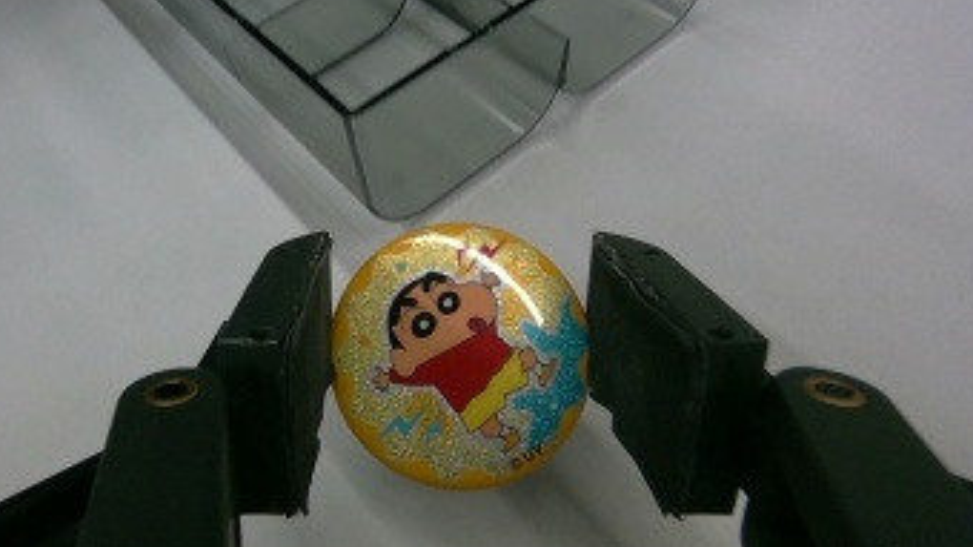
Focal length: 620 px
For my lab report, what is the width of the glittery yellow cartoon ball? Reply in plain English.
Answer:
In reality, the glittery yellow cartoon ball is 36 mm wide.
Checking: how far is the glittery yellow cartoon ball from my camera right now? Reply in plain English.
Answer:
Seen from the camera, the glittery yellow cartoon ball lies at a depth of 89 mm.
